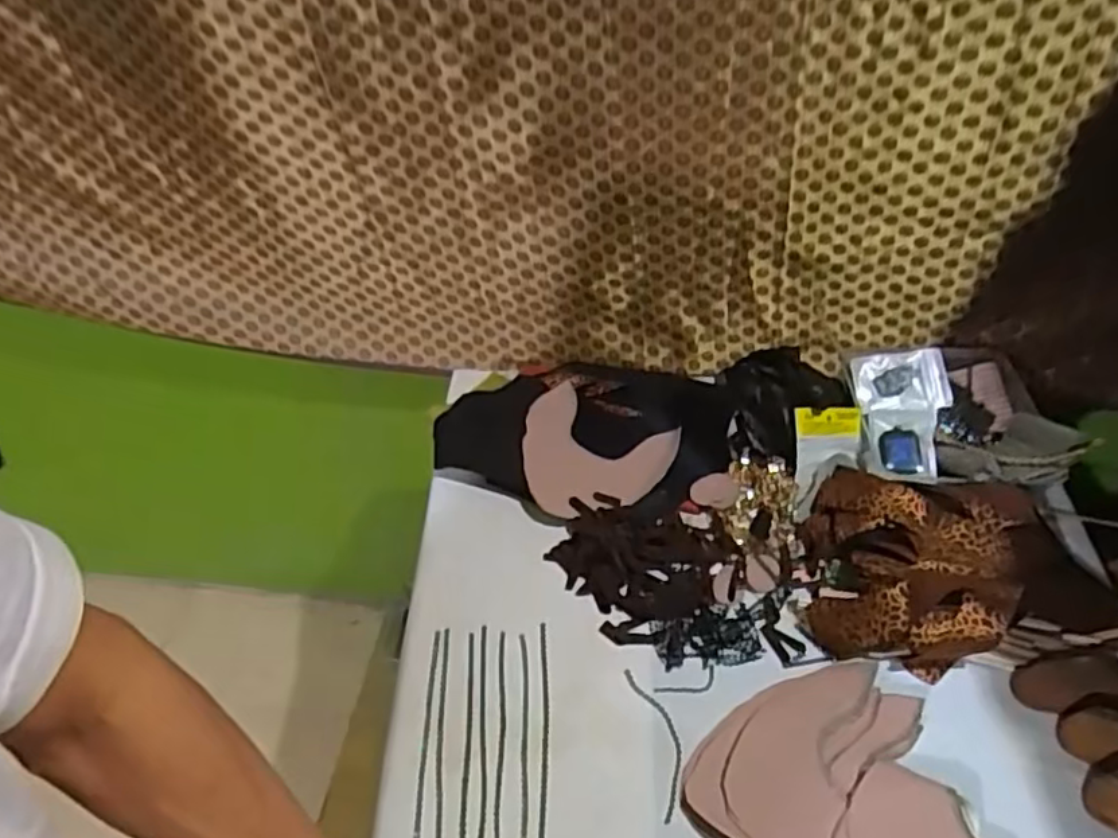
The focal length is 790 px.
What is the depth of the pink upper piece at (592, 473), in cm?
82.9
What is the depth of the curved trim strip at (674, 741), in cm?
66.7
